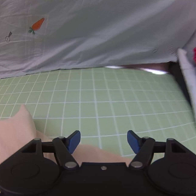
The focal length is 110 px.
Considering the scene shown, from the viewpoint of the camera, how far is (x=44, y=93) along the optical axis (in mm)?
291

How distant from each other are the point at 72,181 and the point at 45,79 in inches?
13.88

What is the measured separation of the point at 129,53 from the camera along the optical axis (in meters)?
0.379

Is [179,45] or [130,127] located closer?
[130,127]

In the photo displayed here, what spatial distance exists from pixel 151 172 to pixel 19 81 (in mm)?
434

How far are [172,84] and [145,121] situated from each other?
0.847 feet

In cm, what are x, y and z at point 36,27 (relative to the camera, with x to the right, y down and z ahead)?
(-20.9, -23.8, 27.7)

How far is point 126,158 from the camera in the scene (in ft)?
0.594

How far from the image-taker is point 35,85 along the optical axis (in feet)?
1.026

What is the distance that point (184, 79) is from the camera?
0.321 meters

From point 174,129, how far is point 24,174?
12.08 inches

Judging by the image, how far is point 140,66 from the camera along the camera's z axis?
420mm

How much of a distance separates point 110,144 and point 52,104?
0.171 meters

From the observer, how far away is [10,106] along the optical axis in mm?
247

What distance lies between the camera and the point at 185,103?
0.307m

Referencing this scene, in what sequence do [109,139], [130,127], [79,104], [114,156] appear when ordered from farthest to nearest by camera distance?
[79,104] → [130,127] → [109,139] → [114,156]

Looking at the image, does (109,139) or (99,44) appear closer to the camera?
(109,139)

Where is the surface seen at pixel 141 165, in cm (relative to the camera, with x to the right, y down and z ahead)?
(2.3, 3.7, 5.0)

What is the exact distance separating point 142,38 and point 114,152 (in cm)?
36.8

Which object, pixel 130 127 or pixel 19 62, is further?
pixel 19 62

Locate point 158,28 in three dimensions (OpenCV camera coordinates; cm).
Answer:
(21.0, -25.3, 30.1)

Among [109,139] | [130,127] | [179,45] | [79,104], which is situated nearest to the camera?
[109,139]

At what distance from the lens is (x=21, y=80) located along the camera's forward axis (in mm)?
332
